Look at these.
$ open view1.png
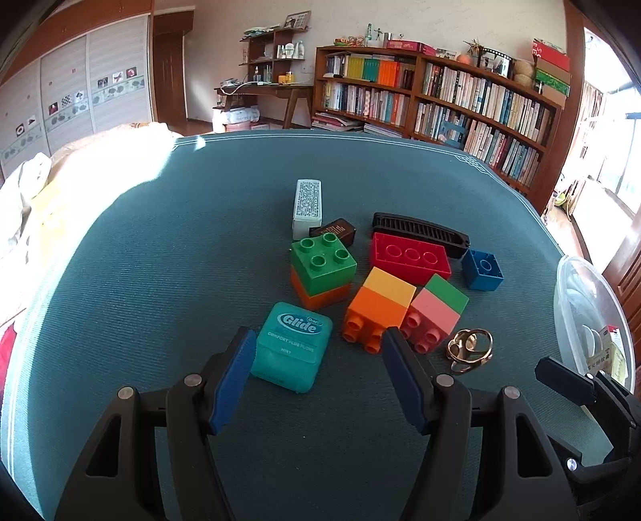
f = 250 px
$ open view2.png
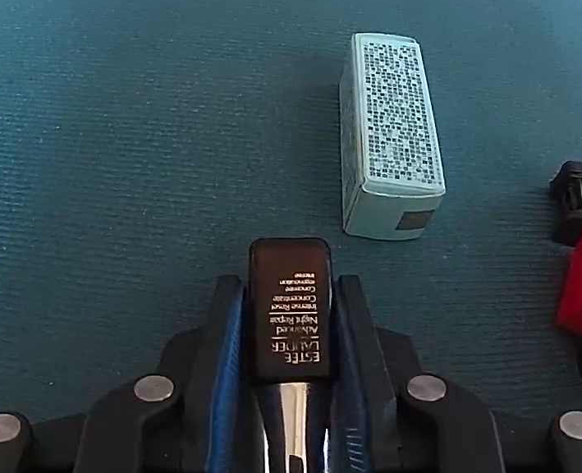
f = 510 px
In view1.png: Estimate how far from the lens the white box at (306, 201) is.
The camera sees the white box at (306, 201) at a depth of 20.7 centimetres.
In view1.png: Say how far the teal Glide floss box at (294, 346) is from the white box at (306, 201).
The segment joining the teal Glide floss box at (294, 346) and the white box at (306, 201) has a length of 12.7 centimetres.
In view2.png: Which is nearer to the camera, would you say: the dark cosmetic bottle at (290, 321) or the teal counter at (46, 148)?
Measured from the camera, the closer of the dark cosmetic bottle at (290, 321) and the teal counter at (46, 148) is the dark cosmetic bottle.
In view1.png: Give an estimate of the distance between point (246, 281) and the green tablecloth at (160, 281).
The green tablecloth at (160, 281) lies at a distance from point (246, 281) of about 7.2 centimetres.
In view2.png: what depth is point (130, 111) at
Looking through the camera, point (130, 111) is about 15.8 centimetres away.
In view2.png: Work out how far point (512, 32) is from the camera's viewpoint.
The estimated depth of point (512, 32) from the camera is 20.9 centimetres.
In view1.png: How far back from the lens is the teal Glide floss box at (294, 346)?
Measured from the camera, the teal Glide floss box at (294, 346) is 13.0 centimetres away.
